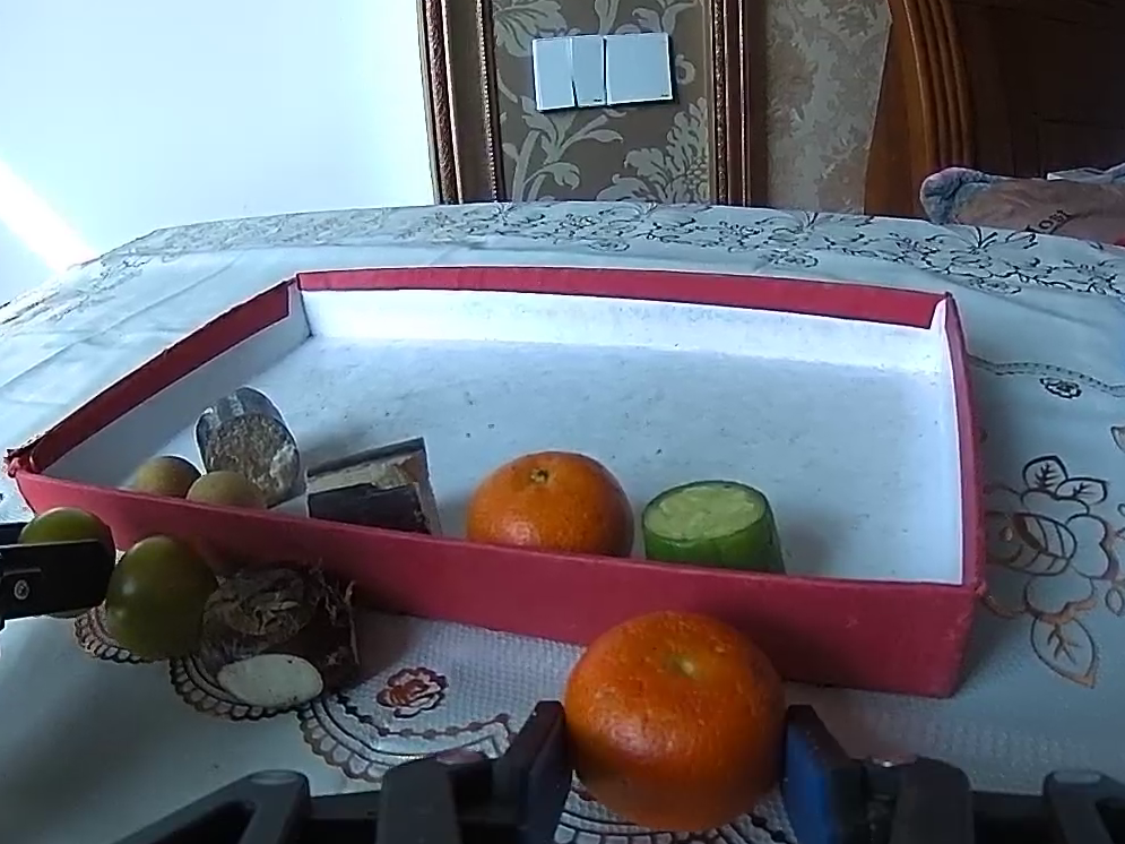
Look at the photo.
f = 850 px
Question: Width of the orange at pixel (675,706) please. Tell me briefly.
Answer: About 3.5 centimetres, judging by the image.

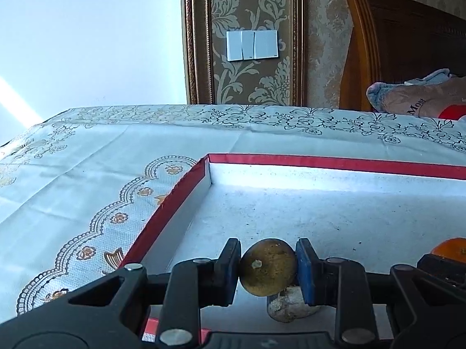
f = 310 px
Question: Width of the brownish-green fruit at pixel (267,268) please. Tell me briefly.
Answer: About 2.8 centimetres, judging by the image.

